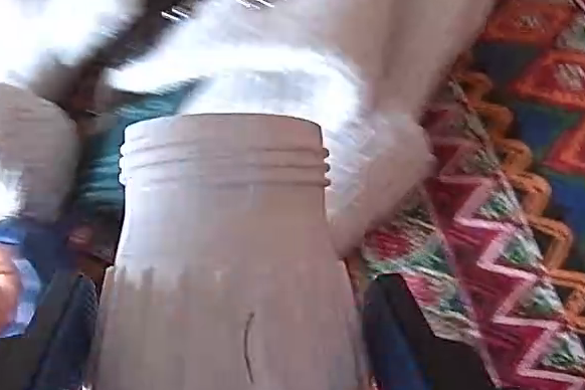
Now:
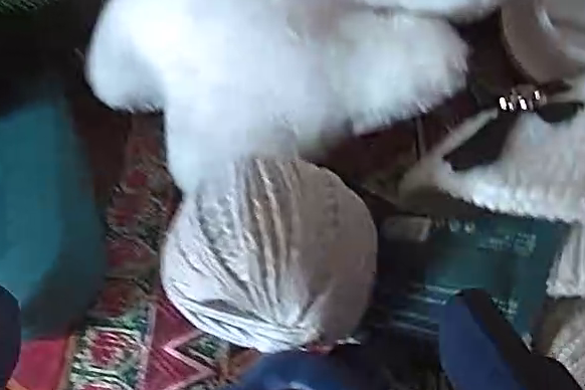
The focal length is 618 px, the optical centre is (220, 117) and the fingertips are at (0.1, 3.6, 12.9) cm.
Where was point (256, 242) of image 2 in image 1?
out of view
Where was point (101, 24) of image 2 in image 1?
out of view
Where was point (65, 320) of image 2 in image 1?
out of view
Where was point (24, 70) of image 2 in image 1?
out of view
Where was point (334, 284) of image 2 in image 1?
[25, 164]
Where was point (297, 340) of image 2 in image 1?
[6, 211]
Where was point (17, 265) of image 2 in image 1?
out of view
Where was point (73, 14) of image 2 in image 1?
out of view
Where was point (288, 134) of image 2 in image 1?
[15, 75]
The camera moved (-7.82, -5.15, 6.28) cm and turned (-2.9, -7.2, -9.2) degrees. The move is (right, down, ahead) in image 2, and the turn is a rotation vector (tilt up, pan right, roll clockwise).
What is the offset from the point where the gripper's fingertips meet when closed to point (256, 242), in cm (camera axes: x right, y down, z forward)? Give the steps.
In image 1: out of view, so can't triangulate
Depth ≈ 16.9 cm
Right of the camera = (x - centre x) · depth / focal length = (256 - 220) · 16.9 / 618 = 1.0 cm
Down from the camera = (y - centre y) · depth / focal length = (242 - 117) · 16.9 / 618 = 3.4 cm
From the fingertips = (right, down, depth) - fingertips = (1.0, 3.4, 16.9) - (0.1, 3.6, 12.9) = (0.9, -0.2, 4.0) cm
Between the fingers? no
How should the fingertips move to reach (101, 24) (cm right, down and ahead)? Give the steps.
In image 1: out of view, so can't triangulate
Depth ≈ 26.7 cm
Right of the camera = (x - centre x) · depth / focal length = (101 - 220) · 26.7 / 618 = -5.1 cm
Down from the camera = (y - centre y) · depth / focal length = (24 - 117) · 26.7 / 618 = -4.0 cm
From the fingertips = (right, down, depth) - fingertips = (-5.1, -4.0, 26.7) - (0.1, 3.6, 12.9) = (-5.2, -7.6, 13.8) cm
Between the fingers? no
